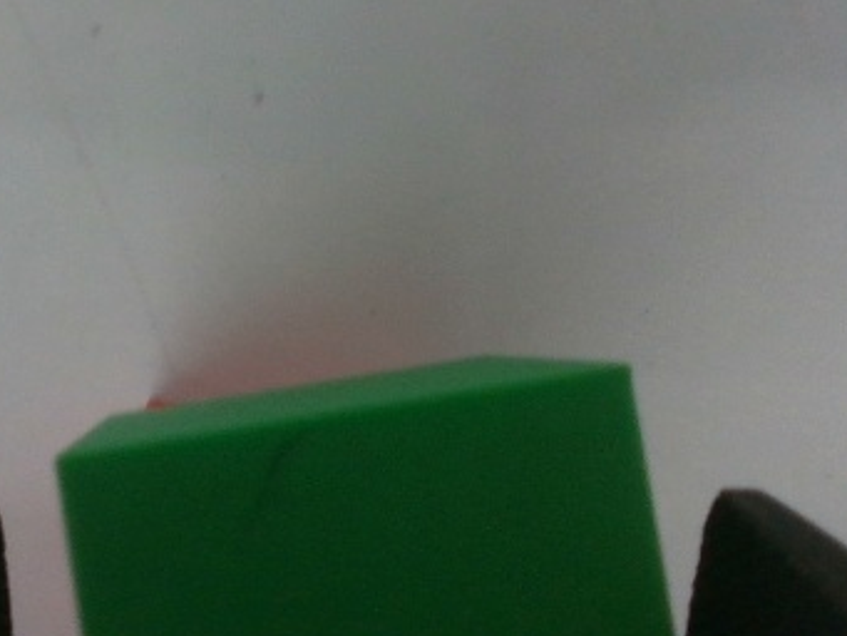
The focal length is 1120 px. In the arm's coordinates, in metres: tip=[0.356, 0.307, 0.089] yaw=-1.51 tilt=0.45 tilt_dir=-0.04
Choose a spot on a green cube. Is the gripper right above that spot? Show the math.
Green cube: at (358, 560)
Where the gripper would land: (346, 580)
Error right in the image ≈ -0.001 m
Error up in the image ≈ 0.005 m
Image right, in the arm's axes = (cos(yaw), sin(yaw)) = (cos(-1.51), sin(-1.51)) = (0.061, -0.998)
Image up, in the arm's axes = (-sin(yaw), cos(yaw)) = (0.998, 0.061)
Move = error right × image right + error up × image up = -0.001 × (0.061, -0.998) + 0.005 × (0.998, 0.061) = (0.005, 0.001) m
New position = tip + move = (0.356, 0.307) + (0.005, 0.001) = (0.361, 0.308) m
Distance to move = √(0.005² + 0.001²) = 0.005 m
Lined up (within 0.02 m)? 0.005 < 0.02, so yes
